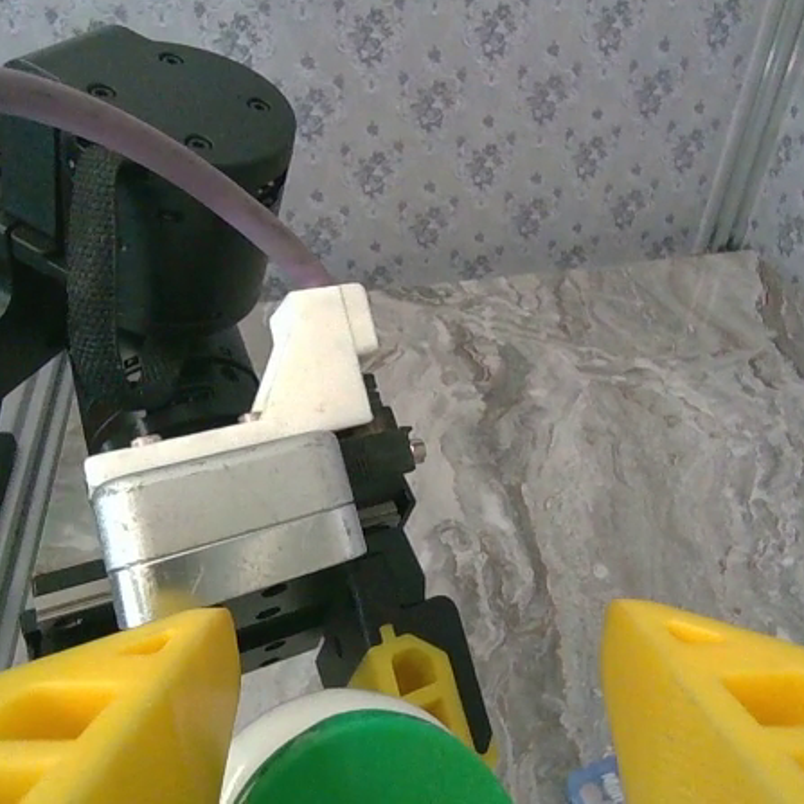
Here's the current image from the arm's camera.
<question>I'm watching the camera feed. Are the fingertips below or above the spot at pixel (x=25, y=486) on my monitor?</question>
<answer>below</answer>
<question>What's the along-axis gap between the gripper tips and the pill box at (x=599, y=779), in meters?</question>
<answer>0.16</answer>
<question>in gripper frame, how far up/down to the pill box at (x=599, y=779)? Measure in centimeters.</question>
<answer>down 26</answer>
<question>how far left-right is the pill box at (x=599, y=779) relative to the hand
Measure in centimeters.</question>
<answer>right 9</answer>
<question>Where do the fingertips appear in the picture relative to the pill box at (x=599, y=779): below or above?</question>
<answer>above</answer>
